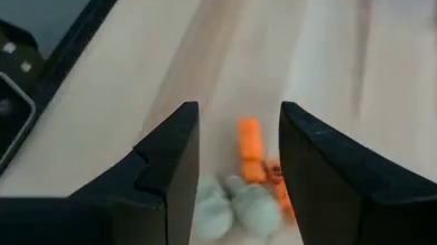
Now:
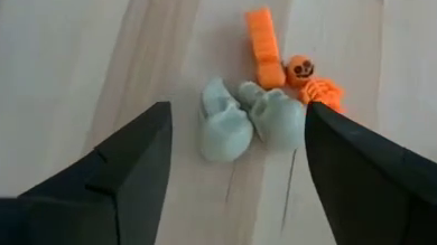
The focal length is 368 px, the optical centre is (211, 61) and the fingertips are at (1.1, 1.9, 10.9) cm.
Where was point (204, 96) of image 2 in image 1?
[197, 185]
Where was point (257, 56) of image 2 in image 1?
[243, 155]
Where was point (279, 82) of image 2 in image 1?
[258, 178]
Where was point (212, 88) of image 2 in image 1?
[203, 179]
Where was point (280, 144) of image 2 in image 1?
[256, 230]
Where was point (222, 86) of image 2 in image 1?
[213, 177]
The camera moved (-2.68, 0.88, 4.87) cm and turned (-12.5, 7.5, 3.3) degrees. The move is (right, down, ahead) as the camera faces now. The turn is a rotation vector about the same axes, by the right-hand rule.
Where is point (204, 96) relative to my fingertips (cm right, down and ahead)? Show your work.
Match in image 1: (197, 185)
Lens distortion: small
Corrected for the turn = (197, 185) rotated by (12.5, -7.5, -3.3) degrees = (155, 103)
Parallax in x = 155 − 204 = -49 px
Pixels from centre = 155 − 211 = -56 px
Depth = (focal length × move right − pixels from centre × move ahead) / parallax = (368 × (-2.68) − (-56) × 4.87) / (-49) = (-986.24 − (-272.72)) / (-49) = -713.52 / (-49) = 14.6 cm
Right of the camera = (x − centre x) × depth / focal length = (204 − 211) × 14.6 / 368 = -0.3 cm
Down from the camera = (y − centre y) × depth / focal length = (96 − 61) × 14.6 / 368 = 1.4 cm
From the fingertips = (right, down, depth) − fingertips = (-0.3, 1.4, 14.6) − (1.1, 1.9, 10.9) = (-1.4, -0.5, 3.7) cm
If I closed now, would that point be between the fingertips? no
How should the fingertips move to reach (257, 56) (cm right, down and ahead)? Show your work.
Match in image 1: (243, 155)
Lens distortion: small
Corrected for the turn = (243, 155) rotated by (12.5, -7.5, -3.3) degrees = (197, 72)
Parallax in x = 197 − 257 = -60 px
Pixels from centre = 197 − 211 = -14 px
Depth = (focal length × move right − pixels from centre × move ahead) / parallax = (368 × (-2.68) − (-14) × 4.87) / (-60) = (-986.24 − (-68.18)) / (-60) = -918.06 / (-60) = 15.3 cm
Right of the camera = (x − centre x) × depth / focal length = (257 − 211) × 15.3 / 368 = 1.9 cm
Down from the camera = (y − centre y) × depth / focal length = (56 − 61) × 15.3 / 368 = -0.2 cm
From the fingertips = (right, down, depth) − fingertips = (1.9, -0.2, 15.3) − (1.1, 1.9, 10.9) = (0.8, -2.1, 4.4) cm
If I closed now, would that point be between the fingertips? no
